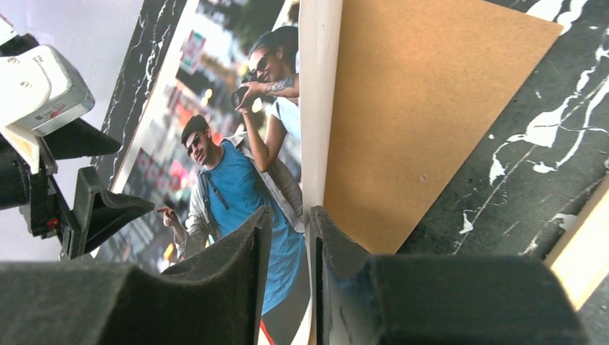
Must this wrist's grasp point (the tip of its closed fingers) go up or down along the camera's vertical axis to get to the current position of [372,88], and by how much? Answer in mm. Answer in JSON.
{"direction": "up", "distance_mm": 76}

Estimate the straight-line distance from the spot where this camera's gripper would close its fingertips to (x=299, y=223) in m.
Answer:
0.09

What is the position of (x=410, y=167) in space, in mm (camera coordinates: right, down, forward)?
(65, -5, 192)

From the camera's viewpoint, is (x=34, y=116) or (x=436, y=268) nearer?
(x=436, y=268)

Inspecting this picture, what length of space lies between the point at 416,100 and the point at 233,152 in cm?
15.7

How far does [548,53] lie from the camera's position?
15.8 cm

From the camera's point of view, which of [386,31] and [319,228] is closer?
[319,228]

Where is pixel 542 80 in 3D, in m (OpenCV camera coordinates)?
(0.123, -0.049, 0.159)

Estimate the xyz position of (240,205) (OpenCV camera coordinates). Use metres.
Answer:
(-0.055, 0.025, 0.265)

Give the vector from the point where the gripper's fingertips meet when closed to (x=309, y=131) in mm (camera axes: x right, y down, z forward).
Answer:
(11, -43, 34)

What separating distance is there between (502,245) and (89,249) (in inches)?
12.67

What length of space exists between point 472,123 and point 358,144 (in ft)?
0.23

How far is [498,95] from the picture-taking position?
16.8 cm

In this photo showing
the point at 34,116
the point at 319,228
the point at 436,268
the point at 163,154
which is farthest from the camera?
the point at 163,154

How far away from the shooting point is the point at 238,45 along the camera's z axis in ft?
0.92

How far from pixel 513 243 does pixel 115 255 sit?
1.299 feet

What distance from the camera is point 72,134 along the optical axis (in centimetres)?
29.4

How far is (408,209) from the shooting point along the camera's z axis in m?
0.19

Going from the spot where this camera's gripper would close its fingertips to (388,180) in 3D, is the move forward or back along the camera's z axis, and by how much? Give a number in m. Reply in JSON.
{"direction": "forward", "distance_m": 0.050}

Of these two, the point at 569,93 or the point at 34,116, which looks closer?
the point at 569,93

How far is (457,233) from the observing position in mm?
176

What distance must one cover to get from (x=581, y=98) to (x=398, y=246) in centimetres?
12.0

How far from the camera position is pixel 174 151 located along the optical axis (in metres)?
0.32

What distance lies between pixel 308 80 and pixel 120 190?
29.9 cm

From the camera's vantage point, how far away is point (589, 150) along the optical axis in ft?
0.48

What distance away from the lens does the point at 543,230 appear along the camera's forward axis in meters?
0.15

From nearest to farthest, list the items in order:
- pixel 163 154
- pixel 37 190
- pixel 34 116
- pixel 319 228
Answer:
pixel 319 228 → pixel 34 116 → pixel 37 190 → pixel 163 154
